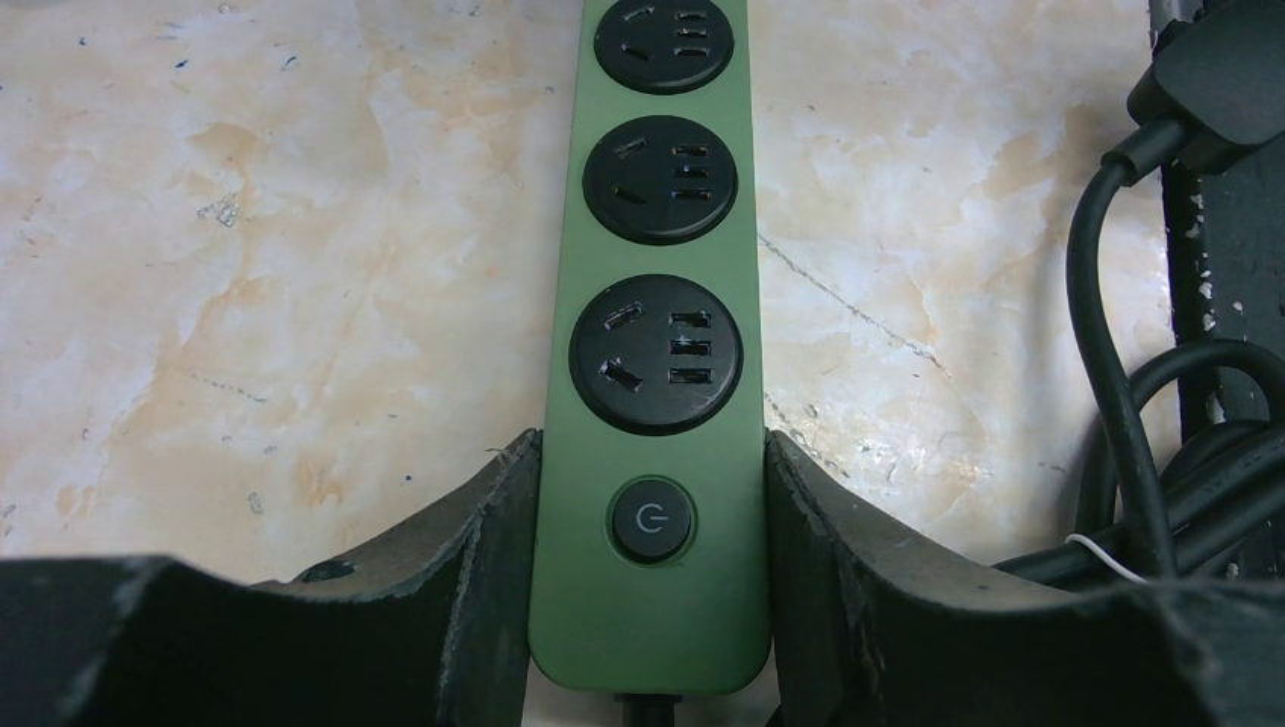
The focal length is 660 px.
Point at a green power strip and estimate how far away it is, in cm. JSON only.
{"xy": [649, 624], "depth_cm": 11.9}
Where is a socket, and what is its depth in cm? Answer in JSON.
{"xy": [662, 165], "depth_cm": 15.4}
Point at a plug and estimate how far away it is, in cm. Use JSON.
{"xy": [1211, 87], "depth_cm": 16.9}
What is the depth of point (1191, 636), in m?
0.035
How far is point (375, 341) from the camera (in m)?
0.172
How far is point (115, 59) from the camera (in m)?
0.207
